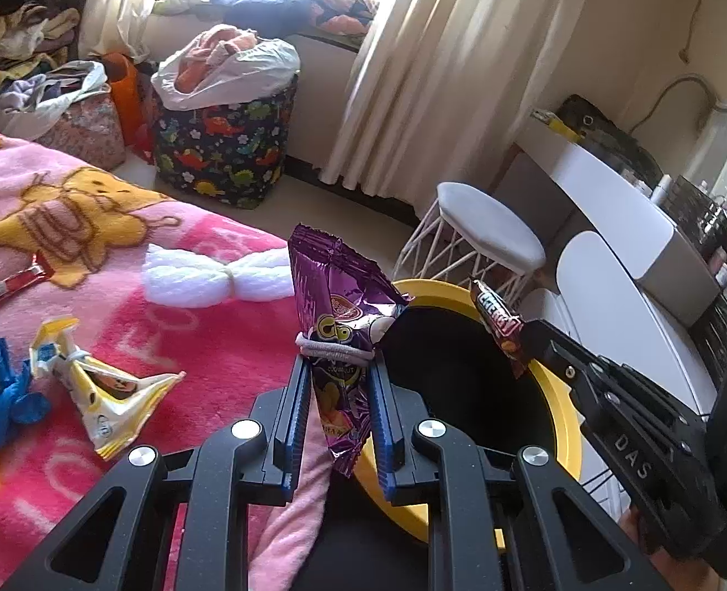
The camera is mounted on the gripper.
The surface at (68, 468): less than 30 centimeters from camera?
yes
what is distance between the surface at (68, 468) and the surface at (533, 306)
948 millimeters
